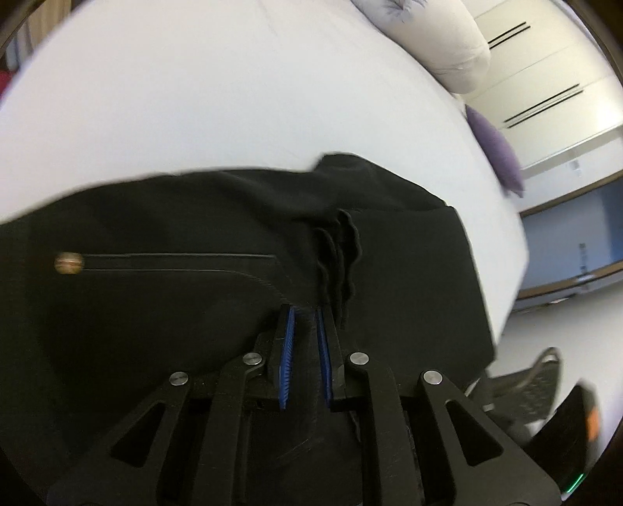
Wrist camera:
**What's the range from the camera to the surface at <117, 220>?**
10.9 cm

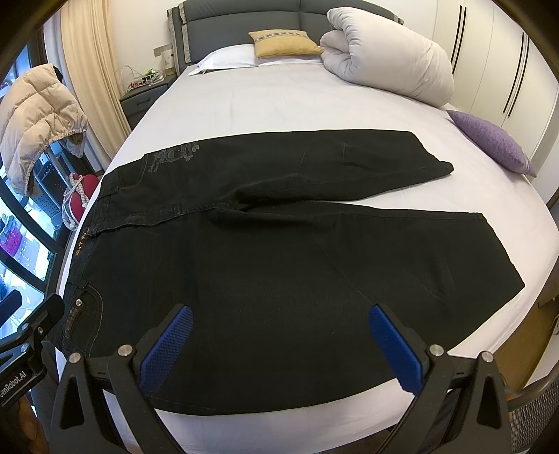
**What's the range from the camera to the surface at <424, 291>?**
22.3 cm

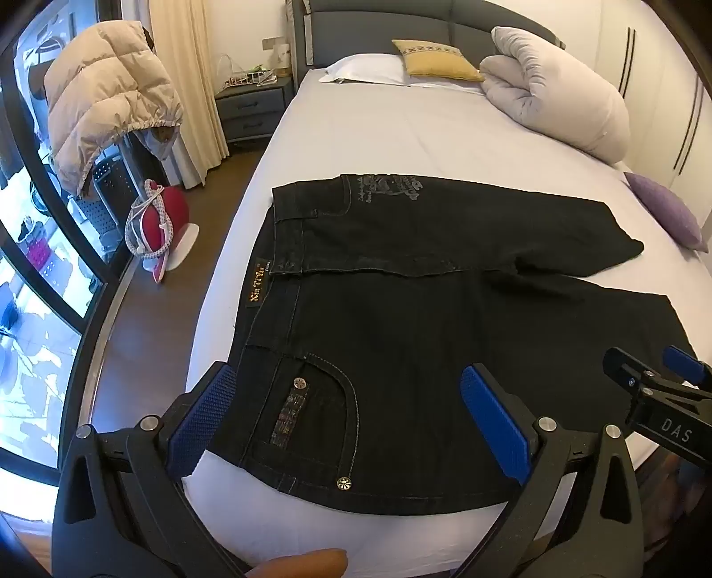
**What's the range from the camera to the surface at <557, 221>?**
38.4 cm

